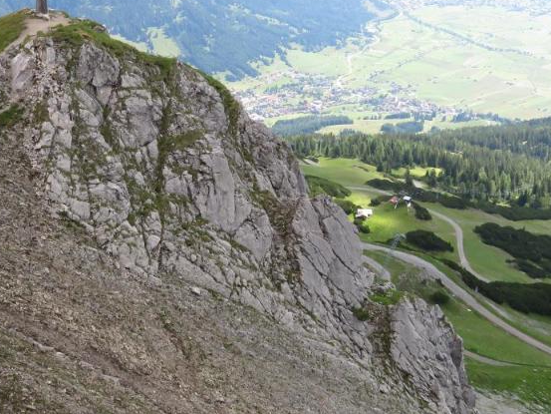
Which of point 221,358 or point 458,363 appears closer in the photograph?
point 221,358

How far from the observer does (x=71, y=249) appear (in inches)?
1845

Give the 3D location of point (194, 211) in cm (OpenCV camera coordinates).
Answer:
(-741, 43, 5707)

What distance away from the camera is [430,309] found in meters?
70.7

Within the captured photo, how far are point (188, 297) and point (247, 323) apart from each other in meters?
5.45

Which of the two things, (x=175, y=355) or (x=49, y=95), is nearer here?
(x=175, y=355)

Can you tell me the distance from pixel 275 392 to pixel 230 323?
640 centimetres

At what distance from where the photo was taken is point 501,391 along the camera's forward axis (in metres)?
85.2

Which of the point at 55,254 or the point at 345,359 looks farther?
the point at 345,359

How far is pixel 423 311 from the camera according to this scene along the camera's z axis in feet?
228

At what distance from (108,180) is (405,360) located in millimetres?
32722

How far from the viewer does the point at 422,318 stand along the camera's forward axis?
6882 centimetres

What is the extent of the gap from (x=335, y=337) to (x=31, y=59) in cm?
3813

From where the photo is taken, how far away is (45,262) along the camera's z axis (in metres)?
44.3

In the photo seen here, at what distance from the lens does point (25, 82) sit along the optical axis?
182 ft

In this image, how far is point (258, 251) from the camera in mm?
59694

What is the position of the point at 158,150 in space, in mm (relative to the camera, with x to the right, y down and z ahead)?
(-11029, -5305, 58423)

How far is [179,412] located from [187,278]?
559 inches

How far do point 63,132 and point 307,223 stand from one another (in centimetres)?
2535

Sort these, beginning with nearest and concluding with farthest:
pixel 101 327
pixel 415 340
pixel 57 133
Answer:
pixel 101 327, pixel 57 133, pixel 415 340

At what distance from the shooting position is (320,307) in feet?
201

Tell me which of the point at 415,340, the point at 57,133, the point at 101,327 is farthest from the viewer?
the point at 415,340

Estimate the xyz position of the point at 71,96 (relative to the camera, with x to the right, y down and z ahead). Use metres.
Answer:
(-18.66, -10.01, 55.02)
